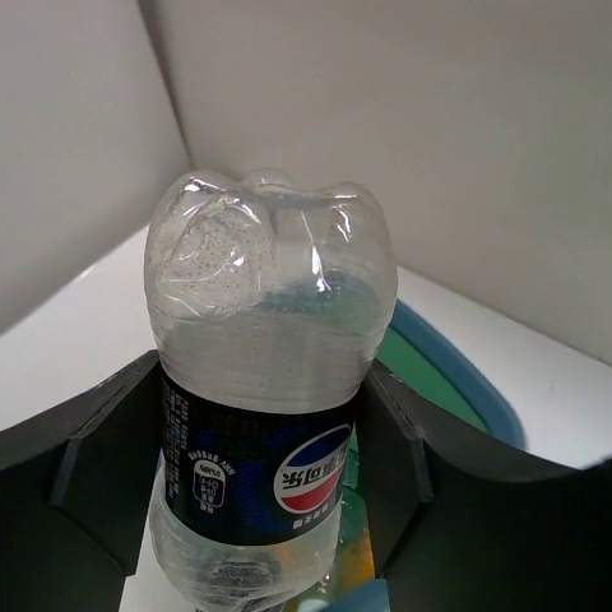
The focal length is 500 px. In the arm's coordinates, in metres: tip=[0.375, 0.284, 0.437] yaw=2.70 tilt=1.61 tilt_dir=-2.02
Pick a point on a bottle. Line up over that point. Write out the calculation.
Bottle: at (272, 281)
Going straight down, the gripper lands at: (261, 369)
Offset right in the image ≈ 0.008 m
Offset up in the image ≈ -0.004 m
Image right, in the arm's axes = (cos(yaw), sin(yaw)) = (cos(2.70), sin(2.70)) = (-0.904, 0.427)
Image up, in the arm's axes = (-sin(yaw), cos(yaw)) = (-0.427, -0.904)
Move = offset right × image right + offset up × image up = 0.008 × (-0.904, 0.427) + (-0.004) × (-0.427, -0.904) = (-0.006, 0.007) m
Target = tip + move = (0.375, 0.284) + (-0.006, 0.007) = (0.369, 0.291) m
Length of the move = √((-0.006)² + 0.007²) = 0.009 m
Already lined up (within 0.02 m)? 0.009 < 0.02, so yes
